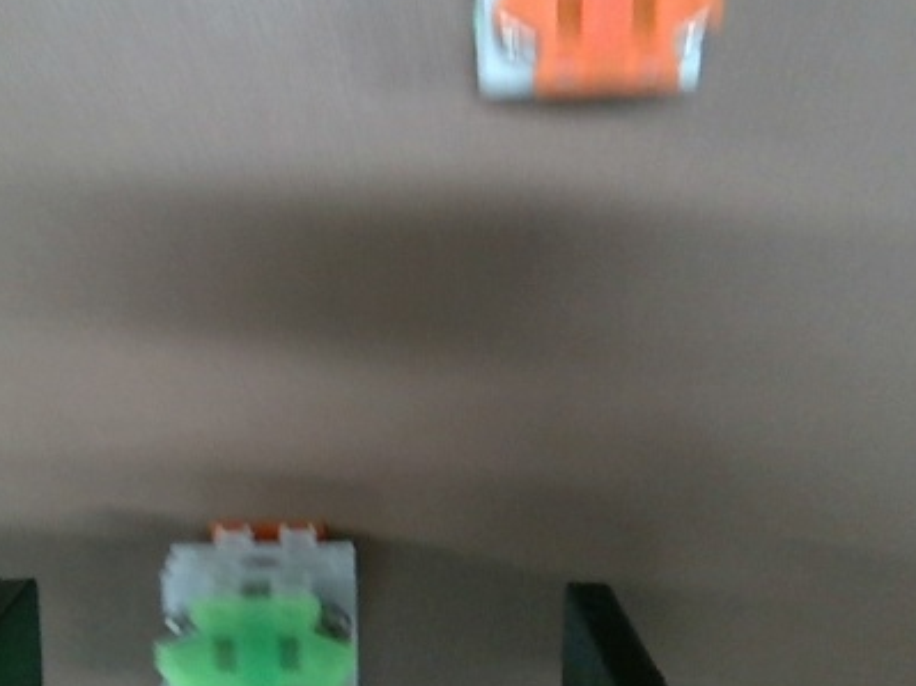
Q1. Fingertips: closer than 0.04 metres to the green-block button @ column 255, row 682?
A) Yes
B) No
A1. A) Yes

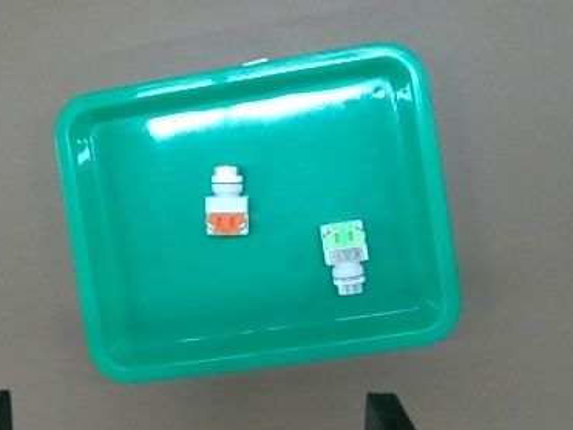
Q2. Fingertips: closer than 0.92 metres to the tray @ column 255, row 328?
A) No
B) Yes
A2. B) Yes

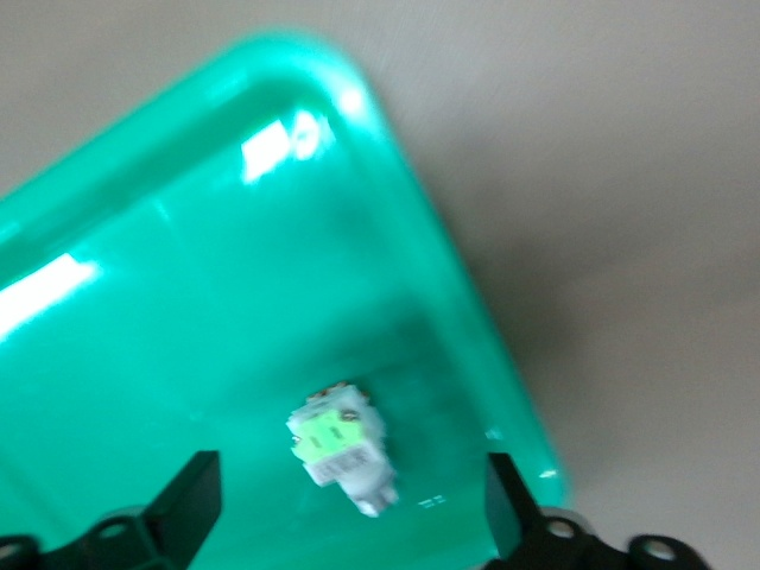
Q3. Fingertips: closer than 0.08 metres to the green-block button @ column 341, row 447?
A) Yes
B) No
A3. A) Yes

